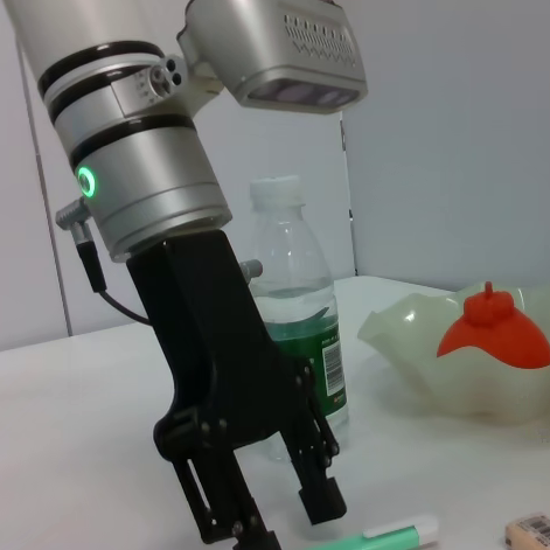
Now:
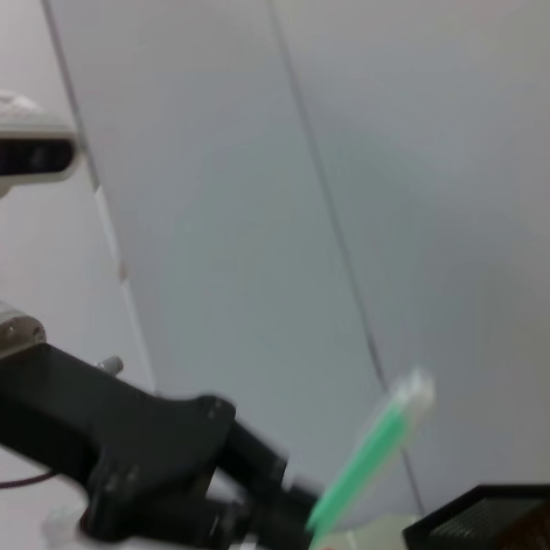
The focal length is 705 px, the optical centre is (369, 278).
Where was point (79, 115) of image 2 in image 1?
out of view
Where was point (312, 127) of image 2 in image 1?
out of view
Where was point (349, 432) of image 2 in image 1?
[530, 204]
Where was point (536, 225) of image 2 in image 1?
out of view
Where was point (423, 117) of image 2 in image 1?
out of view
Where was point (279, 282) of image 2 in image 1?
[495, 25]
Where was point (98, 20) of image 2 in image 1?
out of view
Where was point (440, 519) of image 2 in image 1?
out of view
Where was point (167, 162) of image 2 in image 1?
out of view
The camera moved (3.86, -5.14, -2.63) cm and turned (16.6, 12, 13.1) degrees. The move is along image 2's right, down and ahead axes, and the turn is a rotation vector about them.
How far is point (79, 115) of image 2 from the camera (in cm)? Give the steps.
Same point in image 1: out of view, so can't triangulate
Depth ≈ 104.8 cm
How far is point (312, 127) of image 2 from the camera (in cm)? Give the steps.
Same point in image 1: out of view, so can't triangulate
Depth ≈ 79.2 cm
